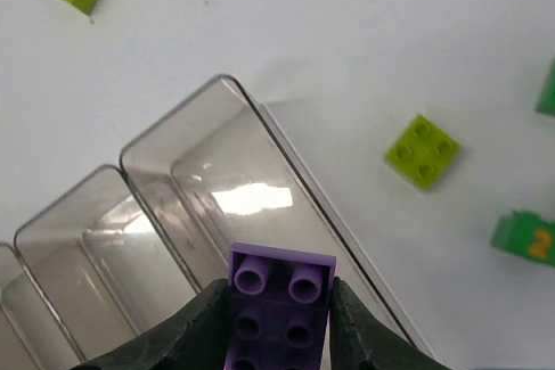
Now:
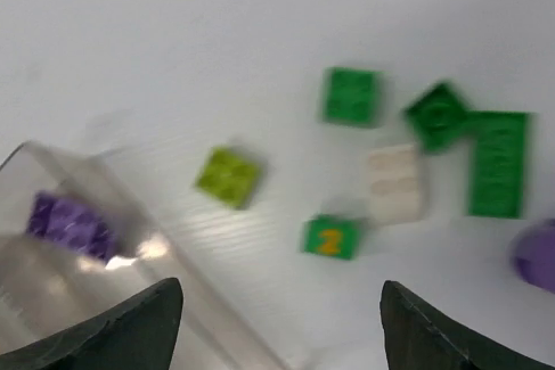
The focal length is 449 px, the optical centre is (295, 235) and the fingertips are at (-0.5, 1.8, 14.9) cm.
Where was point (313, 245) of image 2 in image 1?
[520, 244]
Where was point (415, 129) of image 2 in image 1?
out of view
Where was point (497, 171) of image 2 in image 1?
out of view
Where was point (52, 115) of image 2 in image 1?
[223, 51]
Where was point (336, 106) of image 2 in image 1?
out of view
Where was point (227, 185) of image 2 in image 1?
[422, 161]
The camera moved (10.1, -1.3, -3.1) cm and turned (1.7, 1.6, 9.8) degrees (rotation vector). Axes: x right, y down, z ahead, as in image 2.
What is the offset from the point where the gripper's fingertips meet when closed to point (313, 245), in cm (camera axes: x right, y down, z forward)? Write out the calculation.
Same point in image 1: (520, 244)
Lens distortion: small
With the camera's turn undone = (520, 244) rotated by (-1.7, -1.6, -9.8) degrees = (504, 220)
Parallax in x = 504 - 313 = 191 px
Pixels from centre = 504 - 295 = 209 px
Depth = (focal length × move right - pixels from centre × move ahead) / parallax = (449 × 10.1 - 209 × (-3.1)) / 191 = (4534.9 - (-647.9)) / 191 = 5182.8 / 191 = 27.1 cm
Right of the camera = (x - centre x) × depth / focal length = (313 - 295) × 27.1 / 449 = 1.1 cm
Down from the camera = (y - centre y) × depth / focal length = (245 - 235) × 27.1 / 449 = 0.6 cm
From the fingertips = (right, down, depth) - fingertips = (1.1, 0.6, 27.1) - (-0.5, 1.8, 14.9) = (1.6, -1.2, 12.2) cm
Between the fingers? no
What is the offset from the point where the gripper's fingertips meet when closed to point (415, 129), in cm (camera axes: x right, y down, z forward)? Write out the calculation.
Same point in image 1: out of view, so can't triangulate
Estimated depth ≈ 27.6 cm
Right of the camera = (x - centre x) × depth / focal length = (415 - 295) × 27.6 / 449 = 7.4 cm
Down from the camera = (y - centre y) × depth / focal length = (129 - 235) × 27.6 / 449 = -6.5 cm
From the fingertips = (right, down, depth) - fingertips = (7.4, -6.5, 27.6) - (-0.5, 1.8, 14.9) = (7.9, -8.3, 12.7) cm
Between the fingers? no
